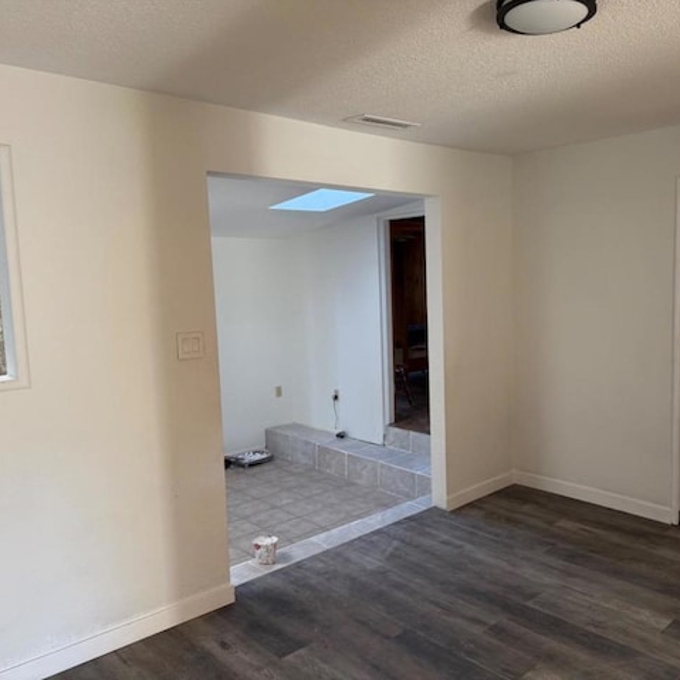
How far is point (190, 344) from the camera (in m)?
2.697
